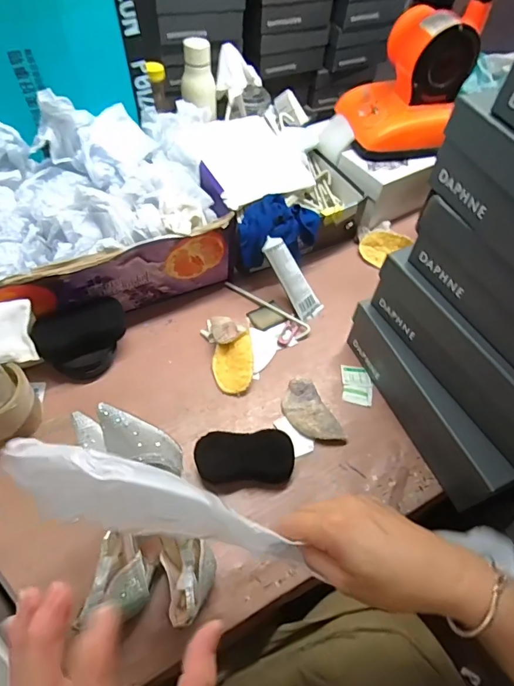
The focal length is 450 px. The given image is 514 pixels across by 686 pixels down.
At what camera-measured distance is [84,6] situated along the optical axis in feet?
2.125

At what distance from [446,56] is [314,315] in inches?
19.25

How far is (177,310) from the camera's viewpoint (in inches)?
29.49

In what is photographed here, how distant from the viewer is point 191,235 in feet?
2.141

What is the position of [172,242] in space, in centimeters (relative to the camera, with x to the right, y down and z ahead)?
(-12.4, -14.7, 66.0)

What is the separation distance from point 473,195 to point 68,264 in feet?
1.619

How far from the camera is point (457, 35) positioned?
2.411 ft

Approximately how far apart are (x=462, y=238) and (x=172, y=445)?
1.238 feet

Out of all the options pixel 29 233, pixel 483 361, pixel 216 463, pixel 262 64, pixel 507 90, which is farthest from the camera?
pixel 262 64

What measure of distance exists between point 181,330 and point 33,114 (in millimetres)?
408

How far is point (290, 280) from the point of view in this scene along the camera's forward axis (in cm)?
72.2

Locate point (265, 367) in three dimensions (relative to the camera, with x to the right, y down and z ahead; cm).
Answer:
(1.3, 3.7, 69.1)

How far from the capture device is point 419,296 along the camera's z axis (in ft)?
1.828

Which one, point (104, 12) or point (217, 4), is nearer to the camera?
point (104, 12)

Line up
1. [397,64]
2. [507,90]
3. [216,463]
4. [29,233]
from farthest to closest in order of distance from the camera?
1. [397,64]
2. [29,233]
3. [216,463]
4. [507,90]

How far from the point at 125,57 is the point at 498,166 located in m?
0.595

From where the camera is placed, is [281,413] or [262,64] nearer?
[281,413]

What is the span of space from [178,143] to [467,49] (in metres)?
0.506

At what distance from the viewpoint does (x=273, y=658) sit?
518 mm

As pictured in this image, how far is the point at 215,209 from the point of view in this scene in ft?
2.336

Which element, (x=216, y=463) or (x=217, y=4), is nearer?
(x=216, y=463)

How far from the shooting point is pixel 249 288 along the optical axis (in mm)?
781

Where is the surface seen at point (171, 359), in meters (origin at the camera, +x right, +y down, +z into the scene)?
(-0.131, 0.025, 0.690)
